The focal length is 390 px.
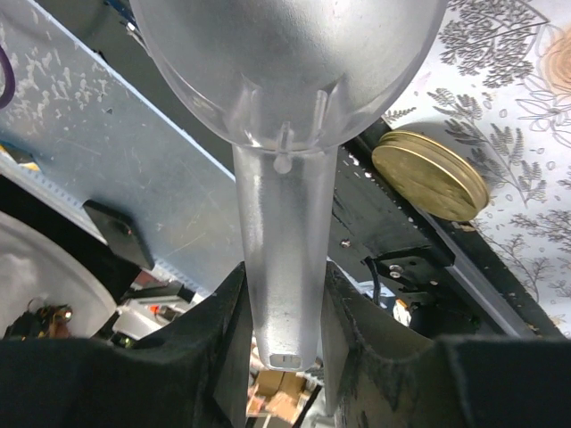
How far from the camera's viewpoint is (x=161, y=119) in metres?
0.34

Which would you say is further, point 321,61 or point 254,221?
point 254,221

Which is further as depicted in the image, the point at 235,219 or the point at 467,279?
the point at 235,219

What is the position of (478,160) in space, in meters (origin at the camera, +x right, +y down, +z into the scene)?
(0.125, -0.034, 0.247)

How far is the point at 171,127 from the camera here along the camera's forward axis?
34.7 centimetres

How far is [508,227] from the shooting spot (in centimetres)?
28.2

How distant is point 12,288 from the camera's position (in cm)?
76.2

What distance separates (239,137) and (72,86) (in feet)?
1.14

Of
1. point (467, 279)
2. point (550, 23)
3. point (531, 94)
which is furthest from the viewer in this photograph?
point (467, 279)

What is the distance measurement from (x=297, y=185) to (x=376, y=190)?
22.7 cm

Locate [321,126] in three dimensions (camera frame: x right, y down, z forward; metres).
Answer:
(0.007, -0.018, 0.079)

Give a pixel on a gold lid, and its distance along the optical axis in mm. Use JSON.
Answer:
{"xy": [429, 174], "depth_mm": 246}

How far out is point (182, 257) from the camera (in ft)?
1.98

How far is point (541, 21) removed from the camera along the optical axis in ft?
0.57

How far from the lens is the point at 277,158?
0.278 feet

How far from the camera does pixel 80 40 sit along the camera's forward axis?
302 millimetres

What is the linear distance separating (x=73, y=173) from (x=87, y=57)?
243 mm

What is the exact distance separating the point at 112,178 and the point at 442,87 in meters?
0.40

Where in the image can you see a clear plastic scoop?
(286,223)
